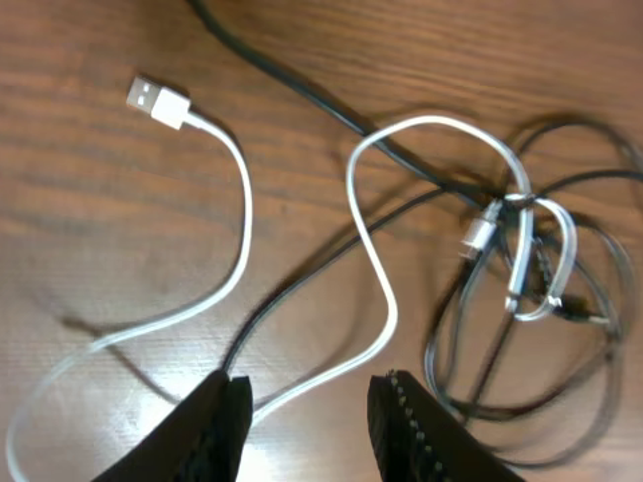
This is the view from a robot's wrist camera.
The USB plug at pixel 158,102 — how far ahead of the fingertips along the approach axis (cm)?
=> It's 13.3 cm.
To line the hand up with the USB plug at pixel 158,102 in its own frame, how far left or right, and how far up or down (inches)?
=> Shift 2.7 in to the left and 1.7 in up.
